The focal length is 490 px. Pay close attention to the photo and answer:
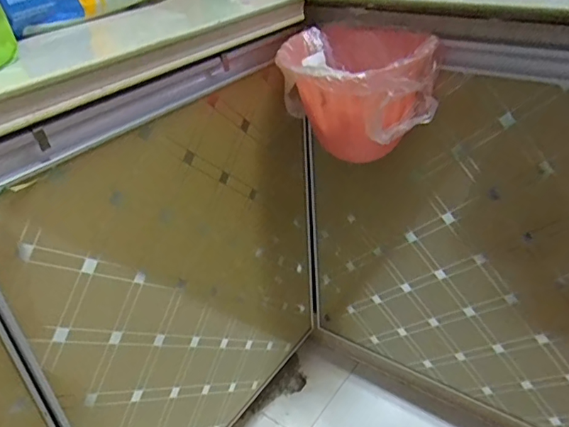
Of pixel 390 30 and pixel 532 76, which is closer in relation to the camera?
pixel 532 76

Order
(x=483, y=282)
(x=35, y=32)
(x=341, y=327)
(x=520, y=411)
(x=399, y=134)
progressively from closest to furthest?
(x=35, y=32) → (x=399, y=134) → (x=483, y=282) → (x=520, y=411) → (x=341, y=327)

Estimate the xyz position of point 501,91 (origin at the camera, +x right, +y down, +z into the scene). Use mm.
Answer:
(250, -140, 567)

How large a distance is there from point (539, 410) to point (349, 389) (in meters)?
0.371

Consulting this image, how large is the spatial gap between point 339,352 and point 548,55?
2.488ft

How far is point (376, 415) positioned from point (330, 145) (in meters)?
0.600

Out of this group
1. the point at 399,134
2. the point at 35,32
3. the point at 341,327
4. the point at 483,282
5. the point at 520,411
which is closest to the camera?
the point at 35,32

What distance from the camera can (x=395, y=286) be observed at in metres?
0.834

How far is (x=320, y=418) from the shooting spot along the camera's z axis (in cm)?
96.1

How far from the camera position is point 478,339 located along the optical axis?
77.8 cm

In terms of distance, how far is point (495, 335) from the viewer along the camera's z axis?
2.473 feet

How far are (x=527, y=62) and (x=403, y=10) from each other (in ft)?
0.546

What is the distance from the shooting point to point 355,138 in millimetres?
598

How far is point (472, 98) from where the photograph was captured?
603mm

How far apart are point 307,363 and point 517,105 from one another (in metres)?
0.713

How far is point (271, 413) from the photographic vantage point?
3.193ft

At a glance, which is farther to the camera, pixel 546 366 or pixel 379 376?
pixel 379 376

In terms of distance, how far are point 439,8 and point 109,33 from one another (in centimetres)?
38.1

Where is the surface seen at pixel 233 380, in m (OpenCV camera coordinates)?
(-0.085, 0.279, 0.814)

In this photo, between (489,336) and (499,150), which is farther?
(489,336)

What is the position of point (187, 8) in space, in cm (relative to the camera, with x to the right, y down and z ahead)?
(-13.6, -28.9, 70.3)

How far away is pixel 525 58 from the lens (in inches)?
20.74

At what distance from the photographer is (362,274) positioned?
2.836 feet
